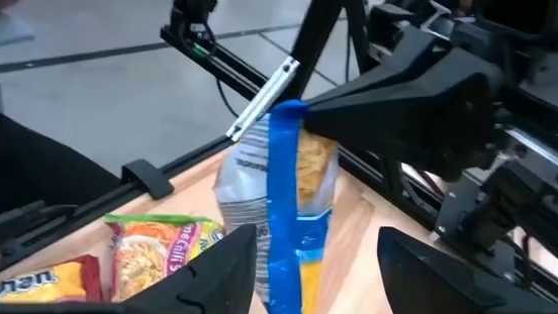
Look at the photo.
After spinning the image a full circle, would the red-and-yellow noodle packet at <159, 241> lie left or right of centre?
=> left
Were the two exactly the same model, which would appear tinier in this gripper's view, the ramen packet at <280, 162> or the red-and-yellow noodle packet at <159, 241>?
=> the red-and-yellow noodle packet
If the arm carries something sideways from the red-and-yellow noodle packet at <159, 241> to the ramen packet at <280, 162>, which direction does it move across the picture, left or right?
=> right
